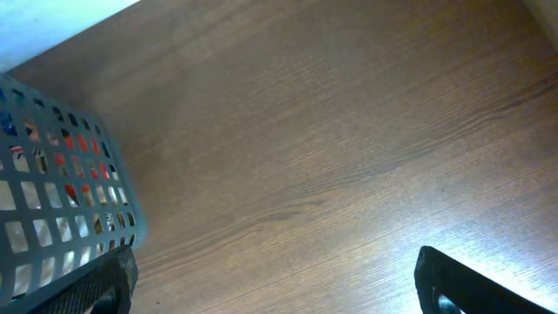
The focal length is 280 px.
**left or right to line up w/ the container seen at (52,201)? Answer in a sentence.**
Relative to the gripper, the container seen at (52,201) is on the left.

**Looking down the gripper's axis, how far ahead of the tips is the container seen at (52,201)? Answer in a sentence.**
The along-axis distance from the fingertips to the container seen at (52,201) works out to 14.4 cm.

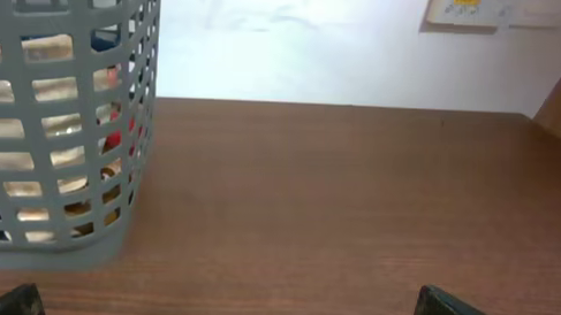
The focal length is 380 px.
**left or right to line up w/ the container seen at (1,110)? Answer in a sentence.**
Relative to the gripper, the container seen at (1,110) is on the left.

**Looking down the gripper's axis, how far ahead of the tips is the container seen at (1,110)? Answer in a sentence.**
The along-axis distance from the fingertips to the container seen at (1,110) works out to 11.7 cm.

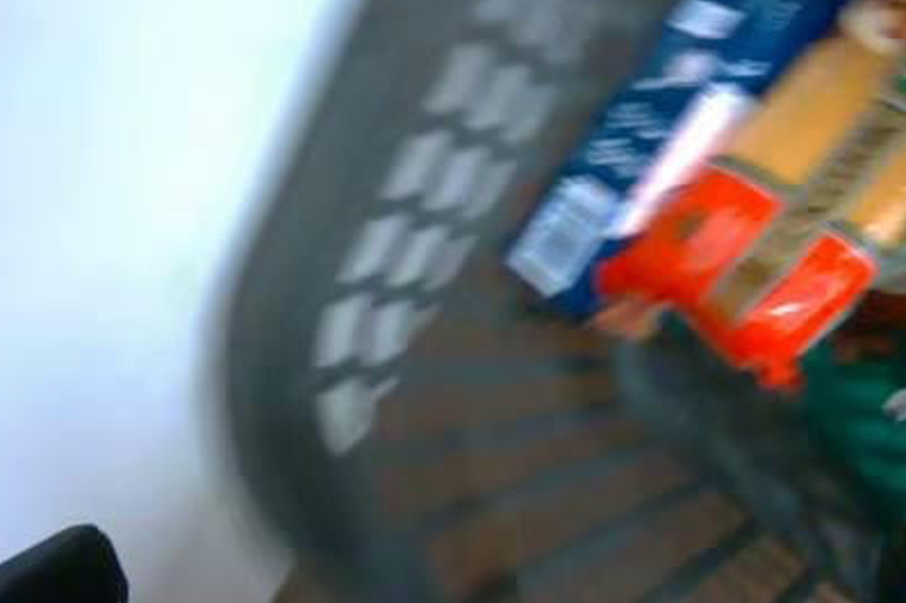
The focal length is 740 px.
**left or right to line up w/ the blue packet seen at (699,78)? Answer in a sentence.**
Relative to the gripper, the blue packet seen at (699,78) is on the right.

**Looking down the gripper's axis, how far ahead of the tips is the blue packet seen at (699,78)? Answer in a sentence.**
The along-axis distance from the fingertips to the blue packet seen at (699,78) works out to 24.9 cm.

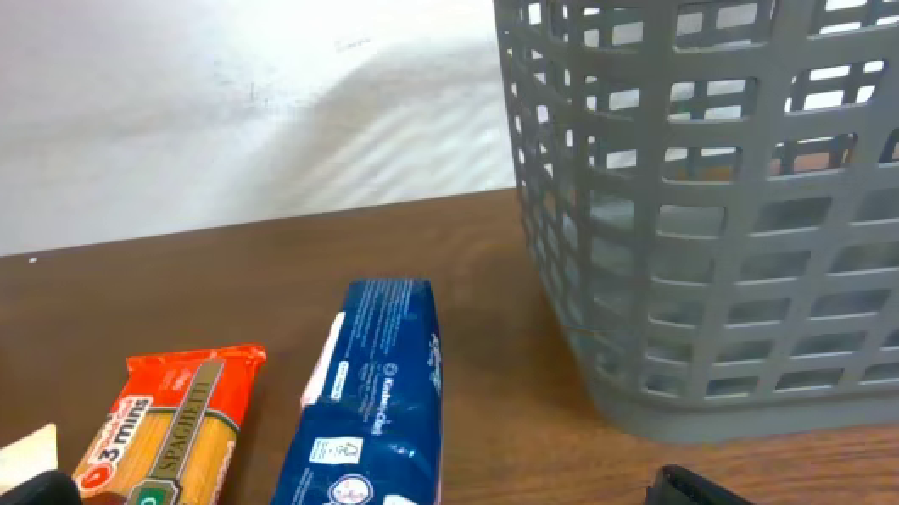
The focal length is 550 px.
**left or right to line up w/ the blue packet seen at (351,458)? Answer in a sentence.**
Relative to the gripper, the blue packet seen at (351,458) is on the left.

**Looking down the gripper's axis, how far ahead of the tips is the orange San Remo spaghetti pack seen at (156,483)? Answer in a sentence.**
The along-axis distance from the fingertips to the orange San Remo spaghetti pack seen at (156,483) works out to 14.7 cm.

